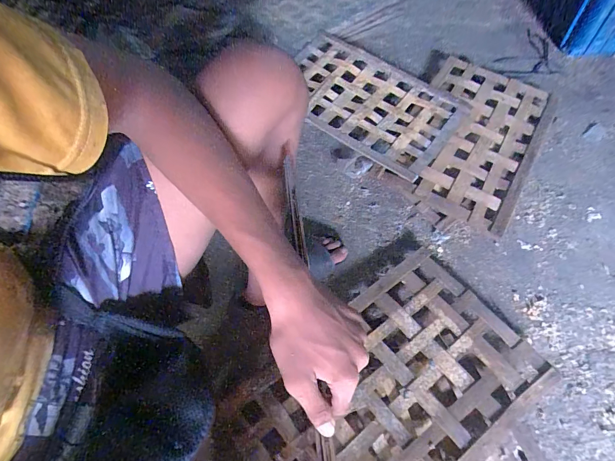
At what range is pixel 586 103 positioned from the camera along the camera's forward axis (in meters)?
0.971

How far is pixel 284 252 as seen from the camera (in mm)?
323

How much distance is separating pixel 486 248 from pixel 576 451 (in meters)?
0.407

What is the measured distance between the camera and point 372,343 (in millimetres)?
682

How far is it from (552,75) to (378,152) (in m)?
0.656

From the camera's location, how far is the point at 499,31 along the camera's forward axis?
118.2cm

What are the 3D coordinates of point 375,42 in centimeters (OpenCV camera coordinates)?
(23.0, -64.0, 115.4)

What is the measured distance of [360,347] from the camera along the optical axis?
320mm

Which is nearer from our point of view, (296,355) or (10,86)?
(10,86)

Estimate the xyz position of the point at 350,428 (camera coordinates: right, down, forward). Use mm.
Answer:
(78, 360, 618)

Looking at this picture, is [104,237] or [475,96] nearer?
[104,237]

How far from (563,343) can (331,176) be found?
63.3cm

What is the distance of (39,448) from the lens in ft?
0.977

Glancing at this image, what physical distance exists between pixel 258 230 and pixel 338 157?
628mm

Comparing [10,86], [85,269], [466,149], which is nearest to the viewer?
[10,86]

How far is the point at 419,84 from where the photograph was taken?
968 mm

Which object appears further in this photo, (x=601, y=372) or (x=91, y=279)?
(x=601, y=372)

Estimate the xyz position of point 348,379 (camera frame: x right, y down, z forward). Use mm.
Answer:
(37, 132, 301)

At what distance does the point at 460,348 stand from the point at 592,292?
34.8 centimetres

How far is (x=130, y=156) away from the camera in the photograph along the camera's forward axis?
363 millimetres

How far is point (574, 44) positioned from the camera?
1114 mm

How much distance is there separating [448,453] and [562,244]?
1.767 feet

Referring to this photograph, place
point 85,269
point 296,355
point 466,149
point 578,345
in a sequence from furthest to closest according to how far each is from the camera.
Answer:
point 466,149, point 578,345, point 85,269, point 296,355
